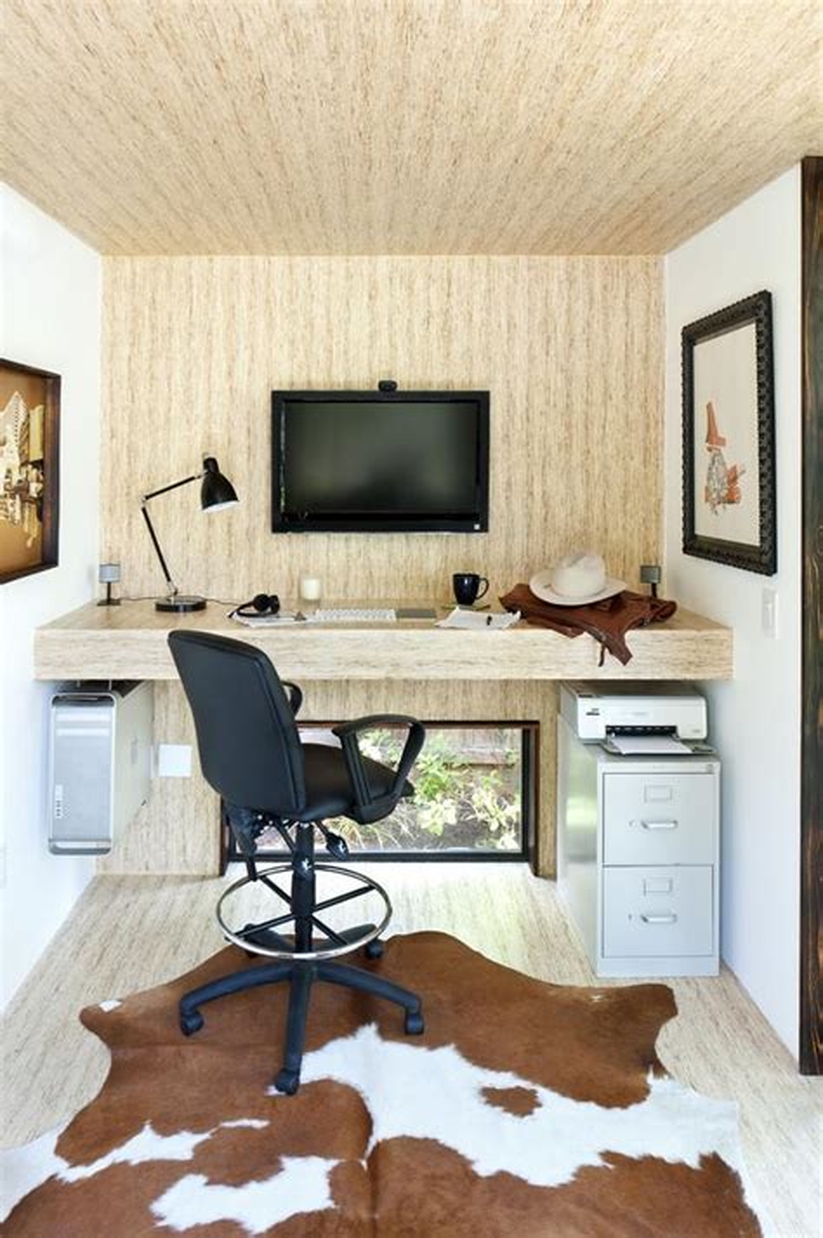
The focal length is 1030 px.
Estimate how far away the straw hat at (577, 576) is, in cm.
346.9
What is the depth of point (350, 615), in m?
3.52
